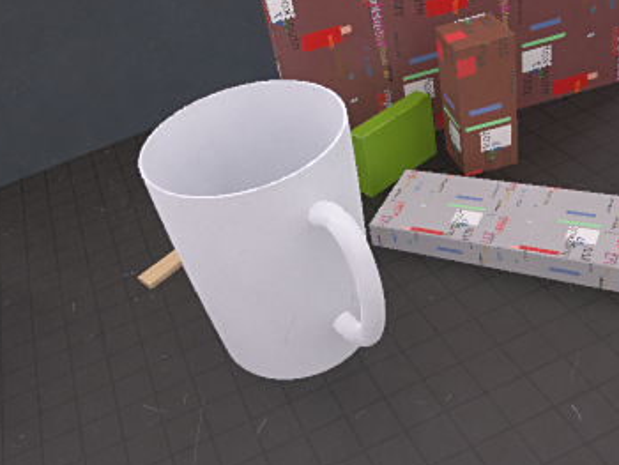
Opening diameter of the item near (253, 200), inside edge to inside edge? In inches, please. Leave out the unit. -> 4
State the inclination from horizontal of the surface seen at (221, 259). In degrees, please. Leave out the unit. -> 88
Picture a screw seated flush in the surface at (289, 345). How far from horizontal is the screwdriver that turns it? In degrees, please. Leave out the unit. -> 4
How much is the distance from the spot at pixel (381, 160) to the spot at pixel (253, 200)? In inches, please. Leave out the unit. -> 7
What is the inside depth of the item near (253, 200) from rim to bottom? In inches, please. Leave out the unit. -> 4
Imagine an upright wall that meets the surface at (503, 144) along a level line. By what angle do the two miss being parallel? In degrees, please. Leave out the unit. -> 0
